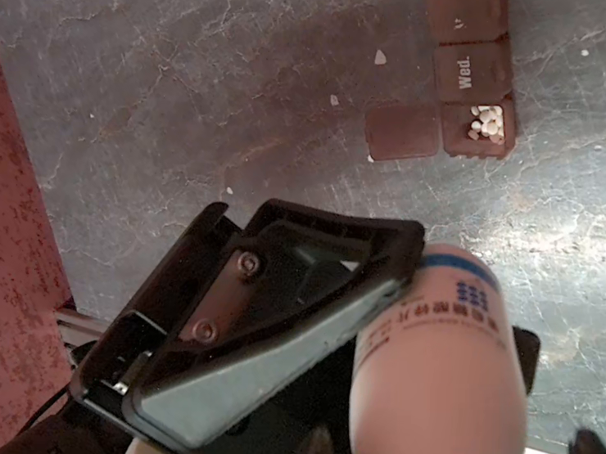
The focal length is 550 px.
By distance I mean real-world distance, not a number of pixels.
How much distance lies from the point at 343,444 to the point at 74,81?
508 mm

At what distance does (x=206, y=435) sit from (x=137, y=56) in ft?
1.330

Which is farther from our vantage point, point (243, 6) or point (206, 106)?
point (206, 106)

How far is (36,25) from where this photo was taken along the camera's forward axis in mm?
599

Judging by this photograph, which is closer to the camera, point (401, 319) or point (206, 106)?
point (401, 319)

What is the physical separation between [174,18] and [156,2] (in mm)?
22

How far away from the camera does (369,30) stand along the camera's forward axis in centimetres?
32.5

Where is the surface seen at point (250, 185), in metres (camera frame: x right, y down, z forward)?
(-0.036, -0.033, 0.456)

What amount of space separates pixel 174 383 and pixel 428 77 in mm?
219

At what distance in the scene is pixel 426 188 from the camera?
13.21 inches

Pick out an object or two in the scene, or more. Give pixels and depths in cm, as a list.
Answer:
- containers (465,15): 25.3 cm

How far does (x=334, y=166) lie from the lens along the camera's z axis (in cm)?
38.4

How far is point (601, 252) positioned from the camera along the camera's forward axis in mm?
269

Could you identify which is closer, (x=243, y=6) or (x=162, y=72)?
(x=243, y=6)

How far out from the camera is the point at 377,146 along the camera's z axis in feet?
1.073

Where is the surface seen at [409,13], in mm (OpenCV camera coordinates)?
(60, -115, 301)

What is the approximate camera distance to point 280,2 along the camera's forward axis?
368 millimetres

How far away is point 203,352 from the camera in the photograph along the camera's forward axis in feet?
0.487
